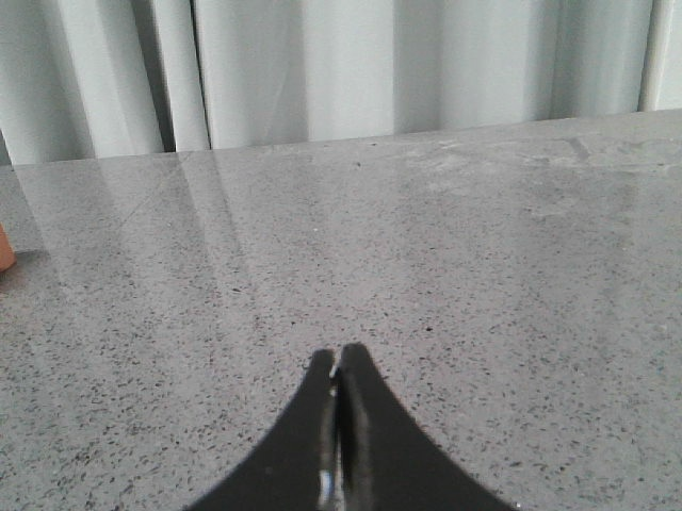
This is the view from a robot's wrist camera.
Less than 20 cm from the camera: is that where the spot at 151,247 is? -> nope
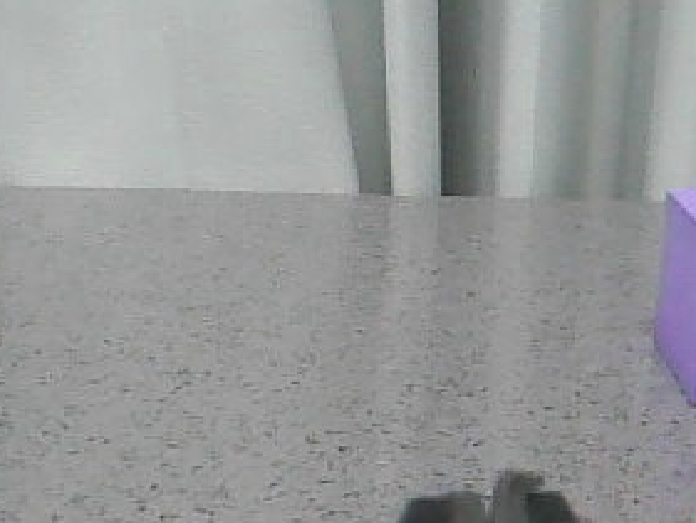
Less than 50 cm from the camera: is that where the spot at 189,229 is? -> nope
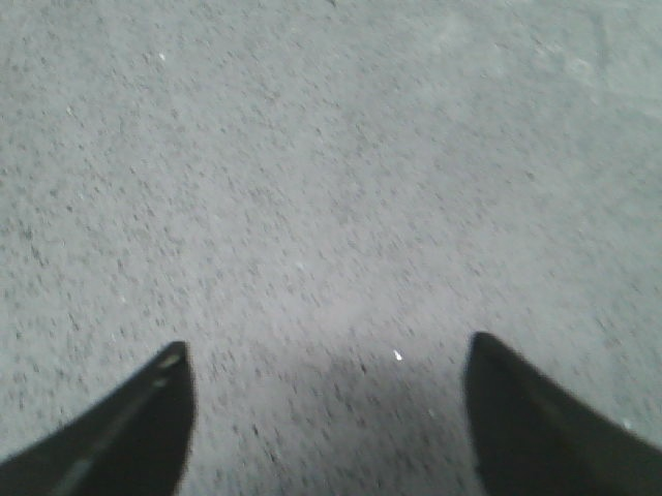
Less than 18 cm from the camera: is that where the spot at 399,266 is? -> nope
